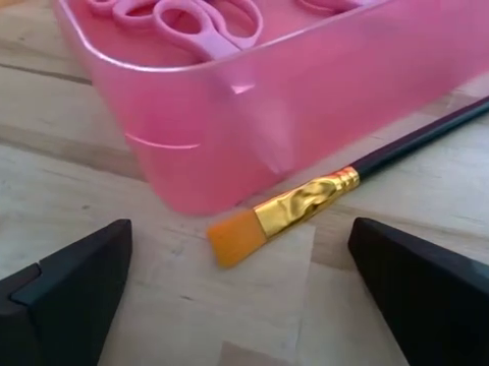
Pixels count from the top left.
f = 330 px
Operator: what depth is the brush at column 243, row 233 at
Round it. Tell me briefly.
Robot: Looks like 4 inches.
